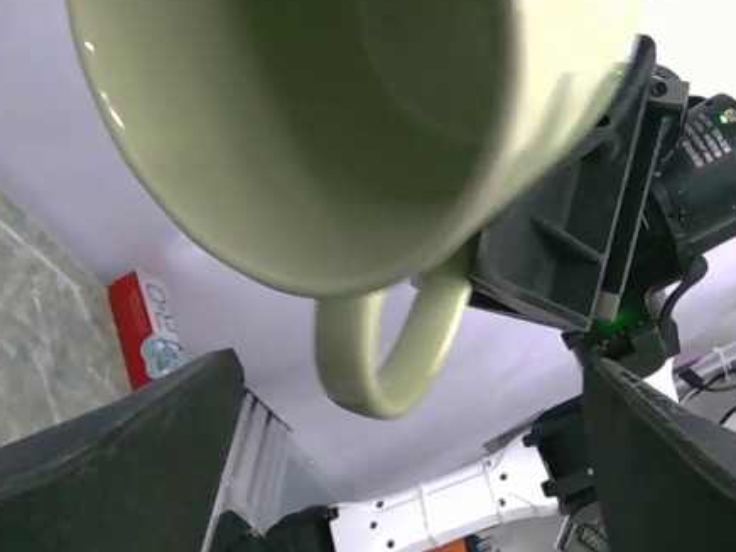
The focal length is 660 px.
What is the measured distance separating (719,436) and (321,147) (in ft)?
0.352

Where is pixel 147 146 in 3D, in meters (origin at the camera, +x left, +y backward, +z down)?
(0.042, -0.133, -0.025)

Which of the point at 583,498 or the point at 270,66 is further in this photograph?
the point at 583,498

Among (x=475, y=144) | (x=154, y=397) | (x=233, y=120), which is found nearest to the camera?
(x=154, y=397)

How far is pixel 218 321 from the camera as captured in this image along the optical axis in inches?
32.47

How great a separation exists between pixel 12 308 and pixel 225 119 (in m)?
0.564

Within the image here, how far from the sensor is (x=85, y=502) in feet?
0.287

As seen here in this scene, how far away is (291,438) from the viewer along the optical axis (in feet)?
2.970

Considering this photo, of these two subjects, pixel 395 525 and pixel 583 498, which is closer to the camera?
pixel 583 498

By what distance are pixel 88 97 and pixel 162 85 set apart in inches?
24.72

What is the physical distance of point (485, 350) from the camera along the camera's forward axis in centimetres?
84.0

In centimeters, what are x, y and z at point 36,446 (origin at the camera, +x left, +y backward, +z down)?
(4.6, -9.5, 2.4)

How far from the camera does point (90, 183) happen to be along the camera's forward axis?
0.745m

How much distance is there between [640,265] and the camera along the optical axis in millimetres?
321

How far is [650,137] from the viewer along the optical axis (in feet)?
0.732

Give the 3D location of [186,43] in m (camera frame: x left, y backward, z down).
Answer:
(0.038, -0.144, -0.049)

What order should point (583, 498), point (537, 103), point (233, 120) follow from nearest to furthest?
1. point (537, 103)
2. point (233, 120)
3. point (583, 498)

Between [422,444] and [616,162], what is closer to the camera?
[616,162]

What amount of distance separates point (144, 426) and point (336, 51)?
0.357 feet

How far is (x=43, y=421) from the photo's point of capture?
58.8 centimetres

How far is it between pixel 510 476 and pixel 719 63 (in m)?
0.526

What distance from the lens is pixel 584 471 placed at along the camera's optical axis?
530mm

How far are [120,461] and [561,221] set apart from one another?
0.502ft
